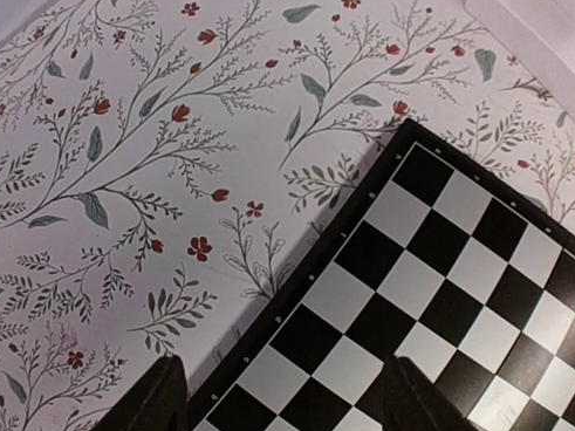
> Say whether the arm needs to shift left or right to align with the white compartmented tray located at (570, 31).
right
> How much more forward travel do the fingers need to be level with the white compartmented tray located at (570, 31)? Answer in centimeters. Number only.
25.8
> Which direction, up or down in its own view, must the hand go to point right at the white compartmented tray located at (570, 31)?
up
